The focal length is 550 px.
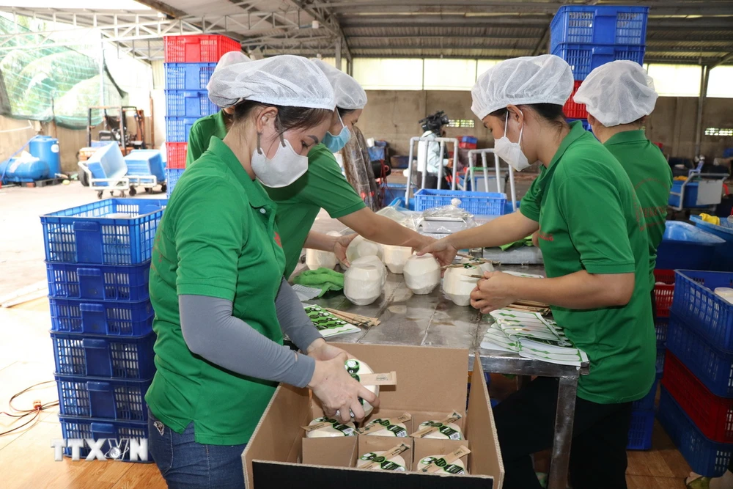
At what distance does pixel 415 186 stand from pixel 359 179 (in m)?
2.46

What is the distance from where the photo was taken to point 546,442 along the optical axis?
1613 mm

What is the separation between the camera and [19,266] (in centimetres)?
602

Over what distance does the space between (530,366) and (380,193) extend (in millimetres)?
5878

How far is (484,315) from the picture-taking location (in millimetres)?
1933

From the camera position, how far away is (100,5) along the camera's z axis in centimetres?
1232

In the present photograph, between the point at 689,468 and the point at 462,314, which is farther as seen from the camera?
the point at 689,468

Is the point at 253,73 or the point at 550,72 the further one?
the point at 550,72

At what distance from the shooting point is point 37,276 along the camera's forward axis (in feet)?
18.6

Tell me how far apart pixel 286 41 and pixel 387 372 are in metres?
15.8

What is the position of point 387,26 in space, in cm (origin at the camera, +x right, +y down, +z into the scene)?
(54, -568, 1434)

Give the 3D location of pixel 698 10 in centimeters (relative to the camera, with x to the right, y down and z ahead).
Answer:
(689, -486, 1146)

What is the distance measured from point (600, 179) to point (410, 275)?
0.94m

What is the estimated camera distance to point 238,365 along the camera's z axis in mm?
1021

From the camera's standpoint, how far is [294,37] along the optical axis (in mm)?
14461

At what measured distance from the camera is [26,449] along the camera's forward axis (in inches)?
112

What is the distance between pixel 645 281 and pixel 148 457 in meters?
2.41

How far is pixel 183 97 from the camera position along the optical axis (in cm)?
595

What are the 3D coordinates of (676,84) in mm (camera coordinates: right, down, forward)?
(9261, -4778, 16500)

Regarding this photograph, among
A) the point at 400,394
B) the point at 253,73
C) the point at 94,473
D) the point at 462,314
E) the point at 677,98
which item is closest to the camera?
the point at 253,73

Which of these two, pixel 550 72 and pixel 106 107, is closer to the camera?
pixel 550 72

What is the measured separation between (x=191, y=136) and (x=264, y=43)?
1452 cm

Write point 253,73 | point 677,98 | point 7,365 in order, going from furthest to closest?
point 677,98 > point 7,365 > point 253,73
